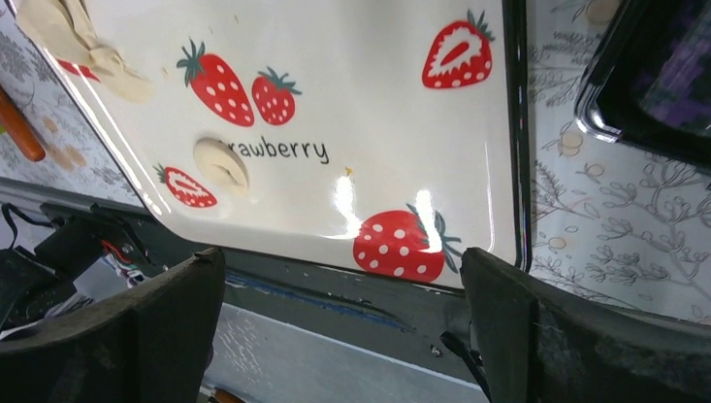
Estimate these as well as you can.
Tell me which of point 556,202 and point 461,62 is more distant from the lens.
Answer: Point 556,202
In this picture, how far from the camera is point 403,215?
Answer: 28.0 cm
Need depth of point 209,89 from the camera.
Answer: 28.5 cm
i need the depth for point 199,247
Answer: 44.6 cm
Could you estimate how far point 55,340 is from the camera?
Answer: 6.7 cm
What depth would a depth sensor at the camera report for point 264,109?
Answer: 27.5 cm
